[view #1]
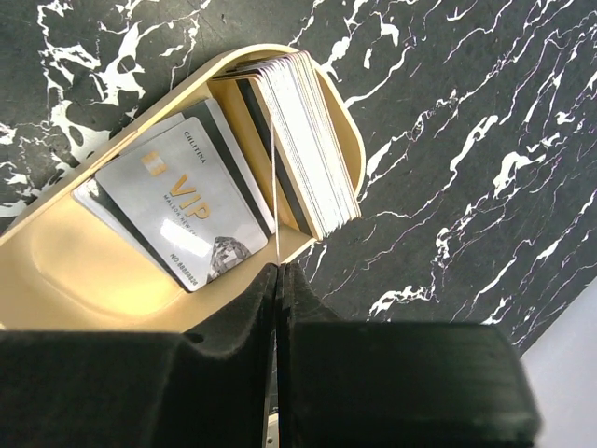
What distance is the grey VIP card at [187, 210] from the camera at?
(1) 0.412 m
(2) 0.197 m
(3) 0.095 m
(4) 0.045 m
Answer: 2
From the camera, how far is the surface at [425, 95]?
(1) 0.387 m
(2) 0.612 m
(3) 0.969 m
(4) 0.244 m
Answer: 4
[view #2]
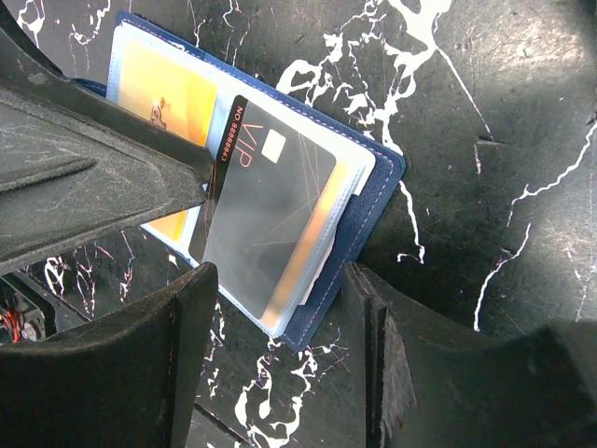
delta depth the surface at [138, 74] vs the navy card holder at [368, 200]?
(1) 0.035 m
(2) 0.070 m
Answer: 1
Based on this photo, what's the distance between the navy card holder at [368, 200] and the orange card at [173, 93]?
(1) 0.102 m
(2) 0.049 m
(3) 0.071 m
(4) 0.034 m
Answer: 1
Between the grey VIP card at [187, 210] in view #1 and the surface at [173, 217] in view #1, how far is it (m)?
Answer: 0.008 m
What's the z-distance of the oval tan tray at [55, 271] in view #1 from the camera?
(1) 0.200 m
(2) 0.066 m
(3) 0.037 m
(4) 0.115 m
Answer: 1
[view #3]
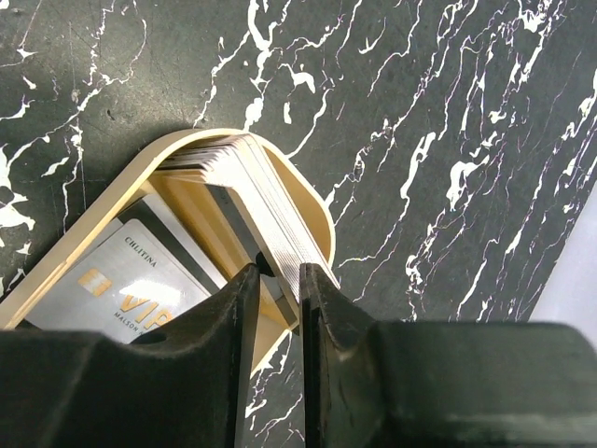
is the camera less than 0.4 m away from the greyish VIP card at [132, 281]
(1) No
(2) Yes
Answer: 2
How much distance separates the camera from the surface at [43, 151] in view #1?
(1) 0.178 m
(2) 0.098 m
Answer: 1
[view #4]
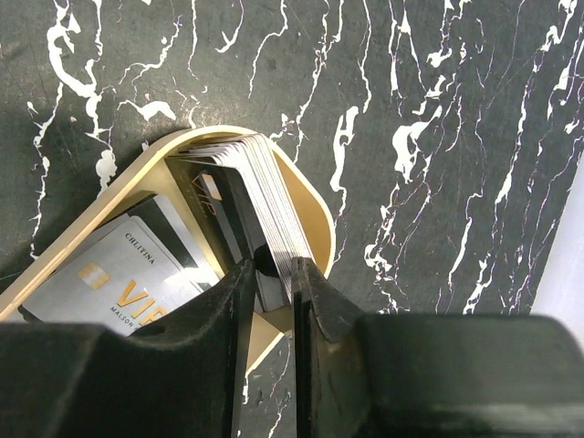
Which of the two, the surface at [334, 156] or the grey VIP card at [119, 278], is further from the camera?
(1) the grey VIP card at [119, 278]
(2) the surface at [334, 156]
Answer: 2
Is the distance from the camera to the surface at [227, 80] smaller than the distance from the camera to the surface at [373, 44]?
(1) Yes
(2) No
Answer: 1
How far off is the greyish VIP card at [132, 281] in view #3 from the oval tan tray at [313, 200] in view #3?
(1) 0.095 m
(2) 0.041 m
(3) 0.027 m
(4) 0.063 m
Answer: 1
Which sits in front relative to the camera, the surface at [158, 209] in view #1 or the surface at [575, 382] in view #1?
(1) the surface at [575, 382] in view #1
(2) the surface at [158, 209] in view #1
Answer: 2
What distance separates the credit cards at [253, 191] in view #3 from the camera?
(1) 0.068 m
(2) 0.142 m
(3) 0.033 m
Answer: 2
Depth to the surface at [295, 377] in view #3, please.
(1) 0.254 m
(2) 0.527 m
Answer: 1
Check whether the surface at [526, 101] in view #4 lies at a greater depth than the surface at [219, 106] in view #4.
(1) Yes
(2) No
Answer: 1
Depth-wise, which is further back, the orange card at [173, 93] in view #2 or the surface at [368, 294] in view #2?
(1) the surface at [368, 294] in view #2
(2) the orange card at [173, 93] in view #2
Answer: 2
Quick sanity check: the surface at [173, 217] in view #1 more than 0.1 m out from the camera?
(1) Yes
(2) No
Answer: 1
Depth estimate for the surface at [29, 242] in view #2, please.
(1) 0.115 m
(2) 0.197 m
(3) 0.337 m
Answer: 1
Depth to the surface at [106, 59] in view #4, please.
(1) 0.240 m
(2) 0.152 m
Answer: 2
